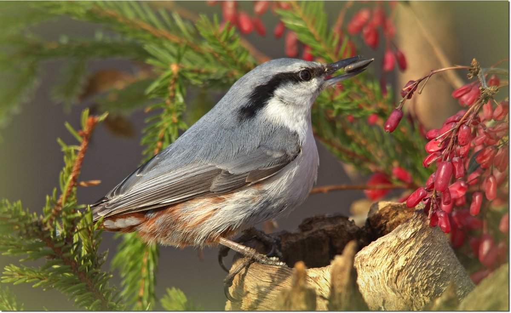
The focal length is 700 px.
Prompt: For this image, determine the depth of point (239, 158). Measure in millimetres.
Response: 339 mm.

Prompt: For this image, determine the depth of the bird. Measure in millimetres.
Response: 338 mm.

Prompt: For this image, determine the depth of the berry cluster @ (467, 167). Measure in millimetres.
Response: 280 mm.

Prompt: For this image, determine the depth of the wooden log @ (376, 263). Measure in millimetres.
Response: 253 mm.

